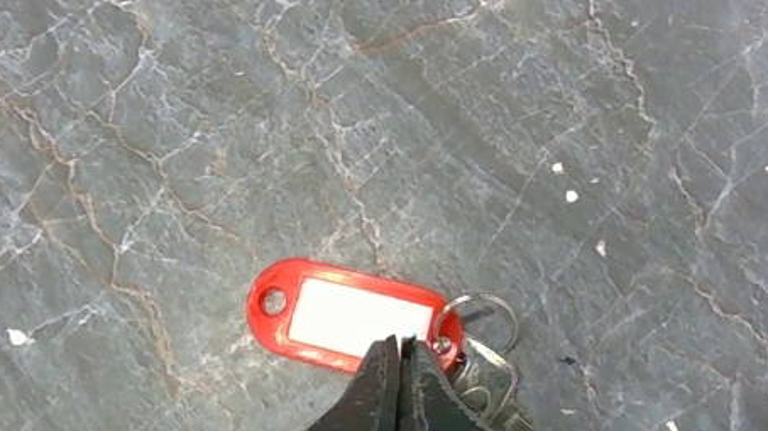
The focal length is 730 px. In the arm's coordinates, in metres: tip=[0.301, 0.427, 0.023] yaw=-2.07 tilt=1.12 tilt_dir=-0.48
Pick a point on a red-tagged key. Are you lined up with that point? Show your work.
Red-tagged key: at (345, 313)
Where the gripper would land, going straight down: (403, 361)
Offset right in the image: about -0.012 m
Offset up in the image: about 0.010 m
Image right, in the arm's axes = (cos(yaw), sin(yaw)) = (cos(-2.07), sin(-2.07)) = (-0.479, -0.878)
Image up, in the arm's axes = (-sin(yaw), cos(yaw)) = (0.878, -0.479)
Move = offset right * image right + offset up * image up = -0.012 * (-0.479, -0.878) + 0.010 * (0.878, -0.479) = (0.015, 0.006) m
Goal = tip + move = (0.301, 0.427) + (0.015, 0.006) = (0.316, 0.433) m
Length of the move = sqrt(0.015^2 + 0.006^2) = 0.016 m
Lined up (within 0.02 m)? 0.016 < 0.02, so yes
